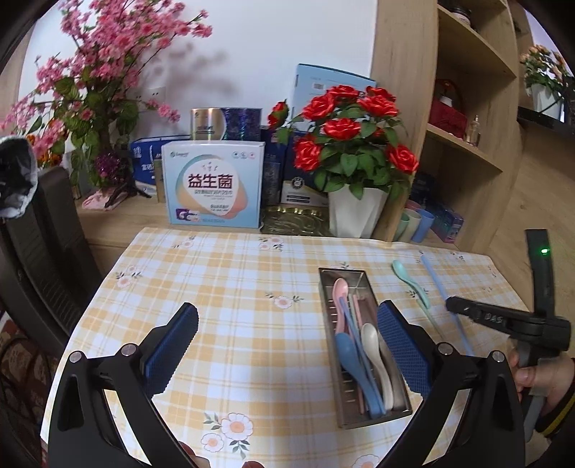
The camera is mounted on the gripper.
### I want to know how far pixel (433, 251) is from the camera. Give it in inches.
23.4

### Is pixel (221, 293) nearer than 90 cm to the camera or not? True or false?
true

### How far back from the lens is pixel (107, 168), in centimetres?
60.9

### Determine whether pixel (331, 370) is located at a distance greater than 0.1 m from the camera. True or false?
true

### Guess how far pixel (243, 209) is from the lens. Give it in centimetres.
59.5

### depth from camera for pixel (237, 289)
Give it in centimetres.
39.0

